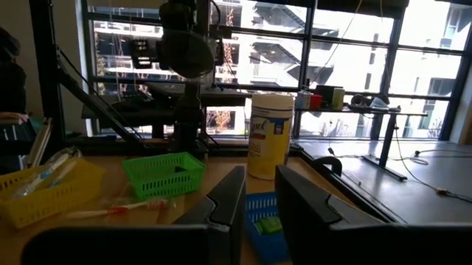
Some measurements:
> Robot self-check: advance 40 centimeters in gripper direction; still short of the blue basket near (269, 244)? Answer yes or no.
No
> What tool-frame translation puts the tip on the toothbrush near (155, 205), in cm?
left 17.0 / down 22.7 / forward 27.3
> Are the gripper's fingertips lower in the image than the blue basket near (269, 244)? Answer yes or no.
No
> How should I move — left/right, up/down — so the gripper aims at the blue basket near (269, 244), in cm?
right 3.1 / down 21.4
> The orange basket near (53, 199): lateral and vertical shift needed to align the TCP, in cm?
left 32.2 / down 18.7
